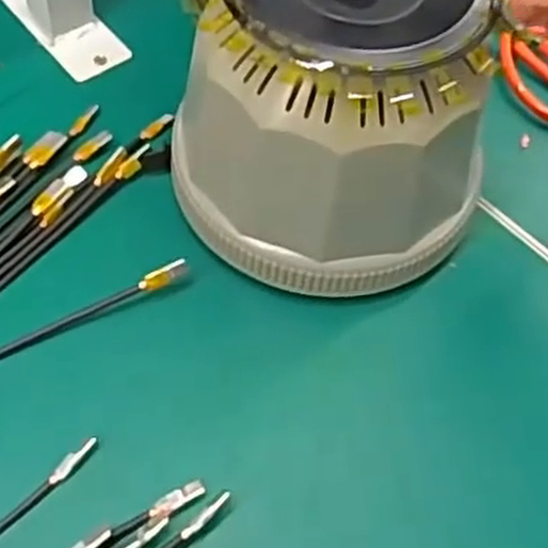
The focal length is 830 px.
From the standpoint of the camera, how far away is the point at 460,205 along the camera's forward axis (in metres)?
0.407

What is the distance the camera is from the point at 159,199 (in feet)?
1.454

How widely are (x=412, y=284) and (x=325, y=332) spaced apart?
54 mm

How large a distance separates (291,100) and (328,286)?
4.23 inches

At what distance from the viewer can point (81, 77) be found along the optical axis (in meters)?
0.482

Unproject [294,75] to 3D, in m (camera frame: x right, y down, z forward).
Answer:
(0.009, -0.081, 0.330)

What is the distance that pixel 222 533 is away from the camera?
14.18 inches

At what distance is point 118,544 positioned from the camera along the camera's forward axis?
13.65 inches

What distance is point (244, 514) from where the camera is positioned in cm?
36.6

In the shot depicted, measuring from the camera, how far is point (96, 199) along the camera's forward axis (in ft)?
1.426

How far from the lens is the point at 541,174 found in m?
0.482

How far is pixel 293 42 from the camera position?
0.309m

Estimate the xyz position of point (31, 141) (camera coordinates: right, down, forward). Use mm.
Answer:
(-133, -73, 450)

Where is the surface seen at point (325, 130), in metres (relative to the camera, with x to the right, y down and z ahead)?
(0.021, -0.059, 0.335)
